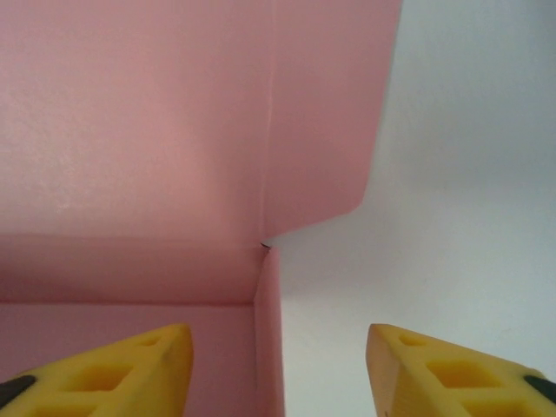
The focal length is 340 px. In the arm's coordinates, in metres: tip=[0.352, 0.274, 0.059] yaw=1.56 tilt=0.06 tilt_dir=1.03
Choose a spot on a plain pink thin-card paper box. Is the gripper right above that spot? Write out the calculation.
Plain pink thin-card paper box: at (178, 134)
Where the gripper would land: (276, 254)
Error right in the picture ≈ -0.030 m
Error up in the picture ≈ 0.047 m
Picture right, in the arm's axes = (cos(yaw), sin(yaw)) = (cos(1.56), sin(1.56)) = (0.011, 1.000)
Picture up, in the arm's axes = (-sin(yaw), cos(yaw)) = (-1.000, 0.011)
Move = error right · picture right + error up · picture up = -0.030 · (0.011, 1.000) + 0.047 · (-1.000, 0.011) = (-0.047, -0.029) m
New position = tip + move = (0.352, 0.274) + (-0.047, -0.029) = (0.305, 0.245) m
Distance to move = √((-0.047)² + (-0.029)²) = 0.055 m
Lined up (within 0.02 m)? 0.055 ≥ 0.02, so no
